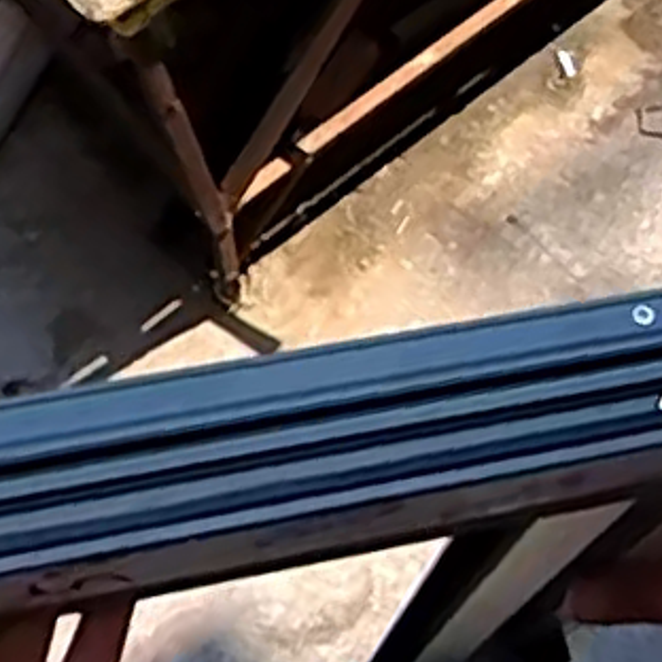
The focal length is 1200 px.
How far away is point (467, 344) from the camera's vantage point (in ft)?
1.290

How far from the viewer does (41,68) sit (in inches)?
72.16

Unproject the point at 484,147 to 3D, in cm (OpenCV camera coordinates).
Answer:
(23.9, -28.5, 183.0)

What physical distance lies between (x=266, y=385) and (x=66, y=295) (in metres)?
1.440

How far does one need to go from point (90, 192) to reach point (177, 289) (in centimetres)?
21.4

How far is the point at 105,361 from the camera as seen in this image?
1726 mm

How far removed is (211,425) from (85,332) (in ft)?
4.650

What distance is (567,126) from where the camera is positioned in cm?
183.4

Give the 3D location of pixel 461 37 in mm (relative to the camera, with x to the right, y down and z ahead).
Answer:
(185, -416, 1654)

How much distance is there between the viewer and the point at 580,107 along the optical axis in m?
1.843

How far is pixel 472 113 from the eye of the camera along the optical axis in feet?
6.095

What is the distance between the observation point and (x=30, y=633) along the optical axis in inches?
15.62

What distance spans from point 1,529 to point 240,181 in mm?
1255

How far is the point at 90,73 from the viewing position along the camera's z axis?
5.746 feet

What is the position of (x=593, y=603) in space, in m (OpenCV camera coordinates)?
(0.114, 0.117, 0.532)

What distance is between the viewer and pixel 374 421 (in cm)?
38.9
